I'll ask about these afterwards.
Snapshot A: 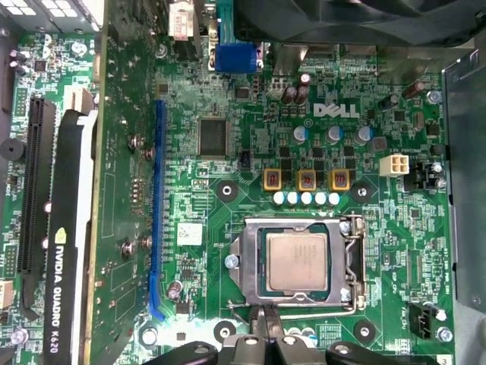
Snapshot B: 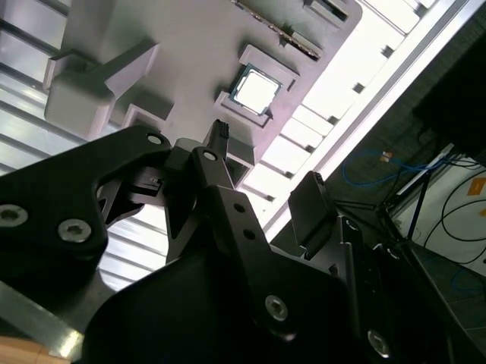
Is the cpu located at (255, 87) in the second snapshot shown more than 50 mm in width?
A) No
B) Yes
A) No
